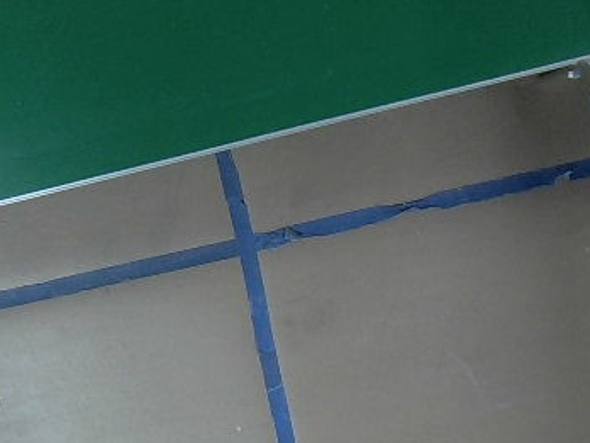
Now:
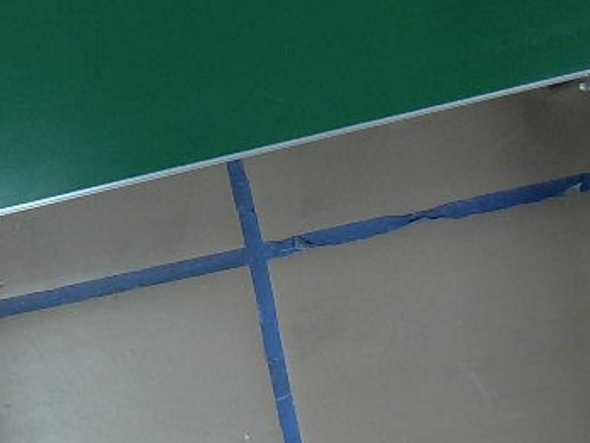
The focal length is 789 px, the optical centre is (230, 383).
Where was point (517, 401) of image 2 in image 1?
[508, 390]
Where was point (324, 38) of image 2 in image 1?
[311, 27]
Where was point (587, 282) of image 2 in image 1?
[577, 271]
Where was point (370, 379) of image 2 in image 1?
[361, 369]
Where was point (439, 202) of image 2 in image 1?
[429, 192]
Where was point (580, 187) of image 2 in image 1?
[570, 175]
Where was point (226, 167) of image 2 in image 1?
[215, 158]
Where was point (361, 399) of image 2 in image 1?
[353, 390]
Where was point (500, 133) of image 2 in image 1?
[490, 122]
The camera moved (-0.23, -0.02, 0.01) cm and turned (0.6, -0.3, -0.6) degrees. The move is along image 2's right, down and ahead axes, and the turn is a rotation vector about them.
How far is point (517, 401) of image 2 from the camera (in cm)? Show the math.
Same point in image 1: (508, 390)
Lens distortion: small
Without the rotation = (508, 390) rotated by (-0.6, 0.3, 0.6) degrees = (513, 401)
Shift in x = 513 - 517 = -4 px, too small to triangulate
Estimated depth ≈ 45.9 cm
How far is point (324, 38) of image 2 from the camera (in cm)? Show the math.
Same point in image 1: (311, 27)
Lens distortion: small
Without the rotation = (311, 27) rotated by (-0.6, 0.3, 0.6) degrees = (318, 38)
Shift in x = 318 - 324 = -6 px, too small to triangulate
Estimated depth ≈ 35.3 cm
